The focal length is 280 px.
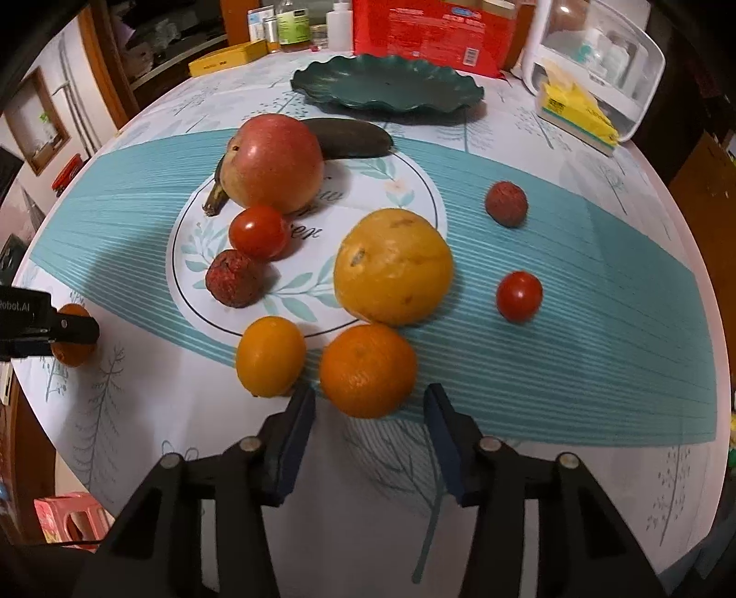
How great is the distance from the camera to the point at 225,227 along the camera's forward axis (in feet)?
0.573

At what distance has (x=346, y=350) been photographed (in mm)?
112

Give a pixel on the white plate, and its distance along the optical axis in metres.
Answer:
(391, 184), 0.192 metres

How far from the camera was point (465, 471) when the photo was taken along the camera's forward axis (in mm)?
68

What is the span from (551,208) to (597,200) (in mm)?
96

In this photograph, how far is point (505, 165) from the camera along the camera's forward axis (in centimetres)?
21.4

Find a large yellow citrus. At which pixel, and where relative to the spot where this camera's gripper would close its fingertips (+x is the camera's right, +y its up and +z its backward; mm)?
(393,267), offset (9, 56, 21)

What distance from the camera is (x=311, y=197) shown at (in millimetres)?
166

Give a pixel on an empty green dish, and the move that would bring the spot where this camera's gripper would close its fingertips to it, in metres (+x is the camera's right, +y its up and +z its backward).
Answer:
(387, 85), offset (0.023, 0.337, -0.145)

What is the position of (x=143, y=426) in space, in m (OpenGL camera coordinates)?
(-0.134, -0.065, -0.117)

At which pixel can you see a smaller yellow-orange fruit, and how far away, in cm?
[270,355], 11.1 cm

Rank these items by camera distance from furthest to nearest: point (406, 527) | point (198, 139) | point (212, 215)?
point (198, 139) → point (212, 215) → point (406, 527)

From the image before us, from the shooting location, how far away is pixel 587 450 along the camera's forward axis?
11.6 centimetres

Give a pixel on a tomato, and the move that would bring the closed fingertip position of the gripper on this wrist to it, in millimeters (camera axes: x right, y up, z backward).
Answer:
(258, 232), offset (-62, 82, -12)

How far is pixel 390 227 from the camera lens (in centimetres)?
10.9

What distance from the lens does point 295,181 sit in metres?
0.146

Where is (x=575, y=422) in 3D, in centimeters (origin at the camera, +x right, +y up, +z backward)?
(12.2, -6.3, -12.4)

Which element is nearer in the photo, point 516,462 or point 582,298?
point 516,462

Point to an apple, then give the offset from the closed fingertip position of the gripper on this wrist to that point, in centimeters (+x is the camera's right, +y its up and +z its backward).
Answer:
[276, 161], offset (-5.2, 12.2, -0.4)

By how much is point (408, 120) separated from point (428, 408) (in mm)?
275

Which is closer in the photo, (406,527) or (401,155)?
(406,527)

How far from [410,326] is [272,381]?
0.075 metres

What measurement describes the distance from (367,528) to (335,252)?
152 millimetres
